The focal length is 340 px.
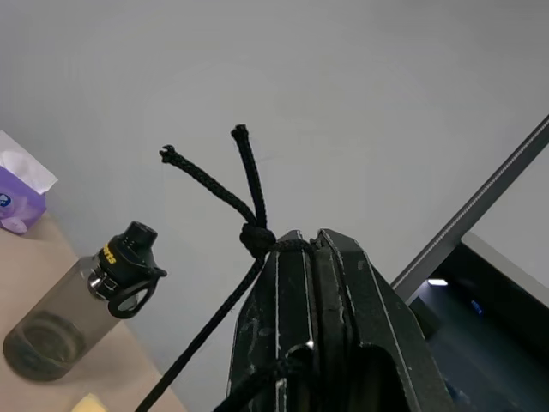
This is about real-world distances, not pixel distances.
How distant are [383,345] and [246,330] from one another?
2.5cm

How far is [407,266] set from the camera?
62.2 centimetres

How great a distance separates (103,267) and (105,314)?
5.0cm

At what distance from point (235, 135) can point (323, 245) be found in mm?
45

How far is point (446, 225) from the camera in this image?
627mm

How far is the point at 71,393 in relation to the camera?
33.5cm

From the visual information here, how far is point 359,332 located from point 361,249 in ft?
0.083

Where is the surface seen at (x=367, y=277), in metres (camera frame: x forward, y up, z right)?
(0.072, -0.015, 0.021)

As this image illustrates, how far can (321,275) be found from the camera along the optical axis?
73 mm

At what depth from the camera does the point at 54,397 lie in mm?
317

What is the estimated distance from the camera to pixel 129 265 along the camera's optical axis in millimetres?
309

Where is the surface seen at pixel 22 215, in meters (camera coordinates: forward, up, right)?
(0.455, -0.012, -0.333)

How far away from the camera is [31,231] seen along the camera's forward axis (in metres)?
0.499

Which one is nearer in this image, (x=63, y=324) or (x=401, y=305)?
(x=401, y=305)

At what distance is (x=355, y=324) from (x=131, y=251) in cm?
29.5

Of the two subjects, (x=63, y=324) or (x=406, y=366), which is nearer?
(x=406, y=366)

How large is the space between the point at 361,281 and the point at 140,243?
0.296m

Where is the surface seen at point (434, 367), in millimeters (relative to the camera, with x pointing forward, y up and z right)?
(57, -28, 28)

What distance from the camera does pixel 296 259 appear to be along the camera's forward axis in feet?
0.255

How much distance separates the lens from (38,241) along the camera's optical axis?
0.494 metres
